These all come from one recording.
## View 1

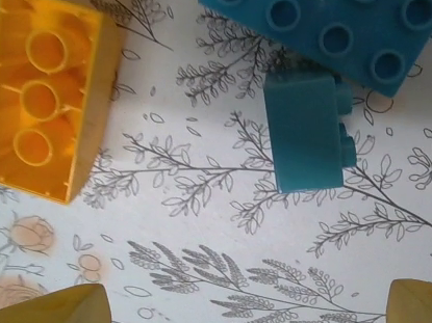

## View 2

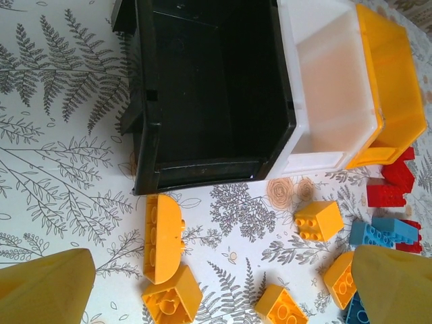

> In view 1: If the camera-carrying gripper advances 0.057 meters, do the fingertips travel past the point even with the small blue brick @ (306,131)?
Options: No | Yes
Yes
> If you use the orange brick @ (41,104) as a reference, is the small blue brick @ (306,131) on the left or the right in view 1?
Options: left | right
right
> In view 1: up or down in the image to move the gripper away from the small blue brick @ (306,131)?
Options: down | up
down
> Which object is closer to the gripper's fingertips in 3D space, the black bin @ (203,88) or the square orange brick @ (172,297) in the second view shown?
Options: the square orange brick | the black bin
the square orange brick
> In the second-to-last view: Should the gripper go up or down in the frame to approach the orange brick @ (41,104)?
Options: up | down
up
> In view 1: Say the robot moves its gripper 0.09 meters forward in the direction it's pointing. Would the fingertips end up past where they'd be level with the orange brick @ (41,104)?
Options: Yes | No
Yes
